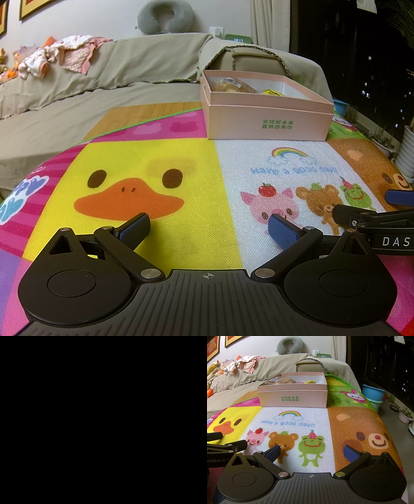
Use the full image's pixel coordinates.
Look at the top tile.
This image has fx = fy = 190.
[request] Going by depth from the camera, is the sofa at 108,75 the nearer one relative to the cartoon play mat at 160,160?
[reply] No
[request] Find the distance between the pink cardboard box at 269,124 and the camera. Measure in millimetres.
[reply] 248 millimetres
[request] So which is further, the spot at pixel 217,95 or the spot at pixel 238,53?
[reply] The spot at pixel 238,53
[request] Does the gap between the lens and the spot at pixel 177,83 exceed 600 millimetres?
[reply] Yes
